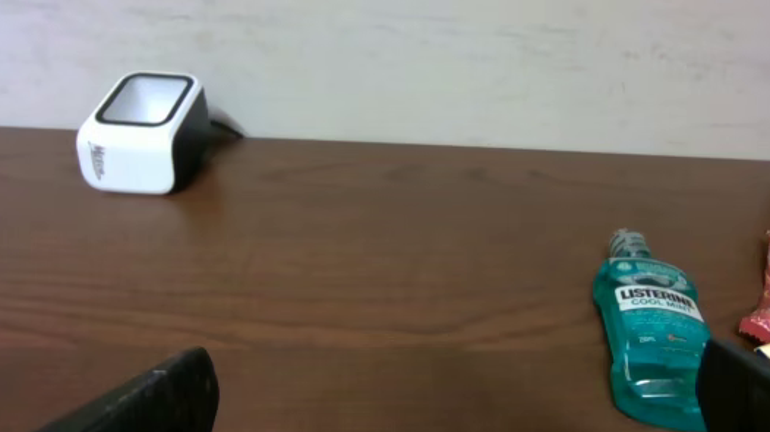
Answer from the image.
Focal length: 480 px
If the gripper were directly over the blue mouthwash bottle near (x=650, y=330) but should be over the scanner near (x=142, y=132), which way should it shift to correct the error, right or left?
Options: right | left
left
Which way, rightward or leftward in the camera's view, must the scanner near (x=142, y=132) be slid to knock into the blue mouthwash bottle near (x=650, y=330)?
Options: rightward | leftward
rightward
